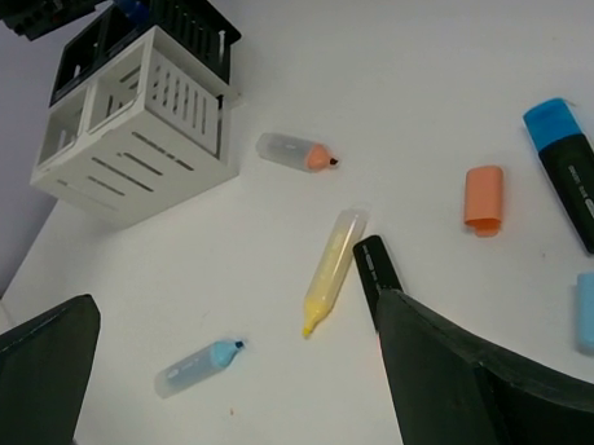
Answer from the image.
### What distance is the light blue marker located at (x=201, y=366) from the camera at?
0.431 meters

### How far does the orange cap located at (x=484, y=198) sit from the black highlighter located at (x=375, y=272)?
0.087 meters

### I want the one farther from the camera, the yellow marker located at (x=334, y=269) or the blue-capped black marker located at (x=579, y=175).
the yellow marker

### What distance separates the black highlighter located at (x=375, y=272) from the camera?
0.367 meters

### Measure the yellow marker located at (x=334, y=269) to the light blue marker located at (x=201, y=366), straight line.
0.146 meters

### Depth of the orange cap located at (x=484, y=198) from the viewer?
0.337 meters

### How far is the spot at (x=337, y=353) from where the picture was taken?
0.373 meters

